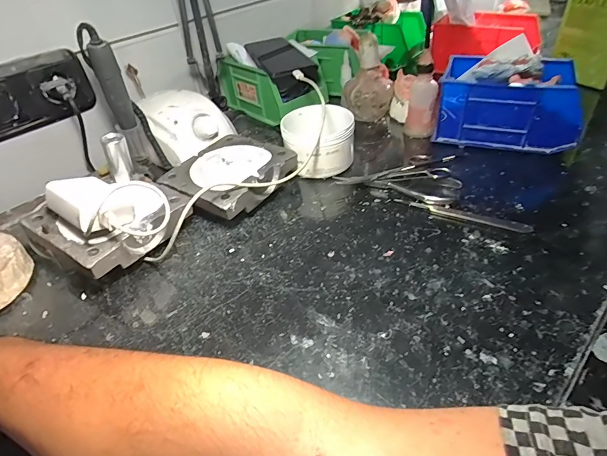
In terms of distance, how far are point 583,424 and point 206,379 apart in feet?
0.615

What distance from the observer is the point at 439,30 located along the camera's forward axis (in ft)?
2.352

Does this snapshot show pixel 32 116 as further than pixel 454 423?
Yes

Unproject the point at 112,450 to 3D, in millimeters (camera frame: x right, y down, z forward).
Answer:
(-98, 114, 196)

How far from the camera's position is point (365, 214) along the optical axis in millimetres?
428

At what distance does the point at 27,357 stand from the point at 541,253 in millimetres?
416

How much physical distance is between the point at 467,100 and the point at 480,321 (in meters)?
0.290

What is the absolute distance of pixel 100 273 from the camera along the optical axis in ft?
1.143

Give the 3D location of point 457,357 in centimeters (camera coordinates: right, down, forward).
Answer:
(11.6, 9.7, 28.8)

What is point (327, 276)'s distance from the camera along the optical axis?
1.187 feet

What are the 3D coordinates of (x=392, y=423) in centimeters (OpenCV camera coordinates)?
(4.4, 9.7, 19.0)

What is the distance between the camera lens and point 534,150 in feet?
1.534

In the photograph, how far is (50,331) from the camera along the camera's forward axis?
34.5 centimetres

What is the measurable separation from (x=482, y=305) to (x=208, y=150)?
0.361 m

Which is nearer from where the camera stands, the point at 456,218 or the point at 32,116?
the point at 456,218

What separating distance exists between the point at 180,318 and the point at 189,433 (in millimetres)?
165

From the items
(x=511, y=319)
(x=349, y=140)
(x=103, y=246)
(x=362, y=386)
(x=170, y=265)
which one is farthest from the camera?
(x=349, y=140)

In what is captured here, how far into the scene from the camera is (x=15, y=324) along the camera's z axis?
356mm

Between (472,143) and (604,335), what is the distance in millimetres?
284

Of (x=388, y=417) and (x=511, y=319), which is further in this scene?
(x=511, y=319)

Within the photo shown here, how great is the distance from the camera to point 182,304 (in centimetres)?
35.3

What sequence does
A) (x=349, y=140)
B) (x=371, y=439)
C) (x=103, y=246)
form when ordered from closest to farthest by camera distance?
(x=371, y=439)
(x=103, y=246)
(x=349, y=140)

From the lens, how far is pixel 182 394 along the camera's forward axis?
0.646 feet
